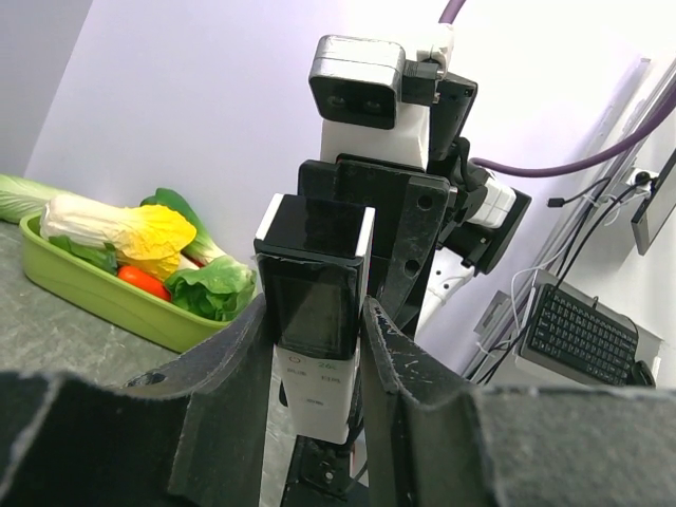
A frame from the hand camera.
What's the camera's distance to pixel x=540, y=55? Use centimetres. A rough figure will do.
About 80 centimetres from the camera.
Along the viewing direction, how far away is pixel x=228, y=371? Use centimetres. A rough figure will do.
8 centimetres or so.
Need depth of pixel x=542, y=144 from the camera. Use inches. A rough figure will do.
Roughly 33 inches.
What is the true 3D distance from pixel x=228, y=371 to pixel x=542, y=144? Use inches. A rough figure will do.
~35 inches
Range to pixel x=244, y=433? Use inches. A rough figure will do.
I'd estimate 4 inches.
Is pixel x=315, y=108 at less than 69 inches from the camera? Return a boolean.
True
